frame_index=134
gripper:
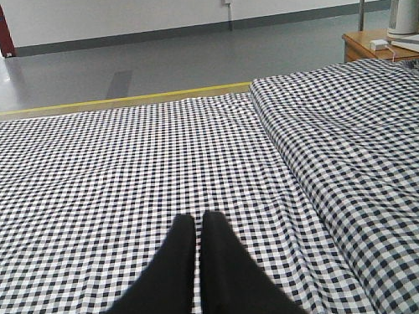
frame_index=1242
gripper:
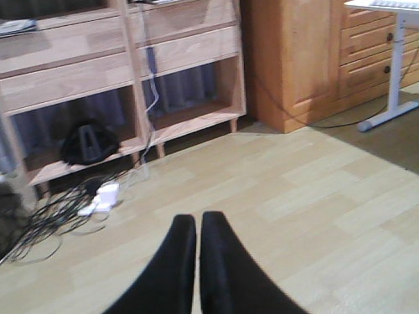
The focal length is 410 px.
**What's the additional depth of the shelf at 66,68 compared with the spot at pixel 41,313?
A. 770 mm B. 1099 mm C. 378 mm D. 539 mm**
C.

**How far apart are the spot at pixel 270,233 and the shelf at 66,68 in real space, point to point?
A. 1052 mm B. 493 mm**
A.

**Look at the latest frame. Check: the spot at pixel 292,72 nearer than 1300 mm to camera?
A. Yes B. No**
B.

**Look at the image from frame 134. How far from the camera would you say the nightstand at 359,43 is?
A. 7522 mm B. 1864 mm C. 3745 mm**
B.

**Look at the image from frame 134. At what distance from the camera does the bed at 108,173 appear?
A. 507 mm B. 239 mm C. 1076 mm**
C.

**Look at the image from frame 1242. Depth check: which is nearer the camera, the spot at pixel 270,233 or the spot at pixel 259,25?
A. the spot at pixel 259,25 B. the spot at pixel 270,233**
B.

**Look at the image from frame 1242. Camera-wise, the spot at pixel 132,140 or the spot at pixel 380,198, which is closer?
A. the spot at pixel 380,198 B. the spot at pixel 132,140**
A.

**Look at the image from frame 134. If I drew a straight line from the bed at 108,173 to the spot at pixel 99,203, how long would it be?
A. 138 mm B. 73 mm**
A.

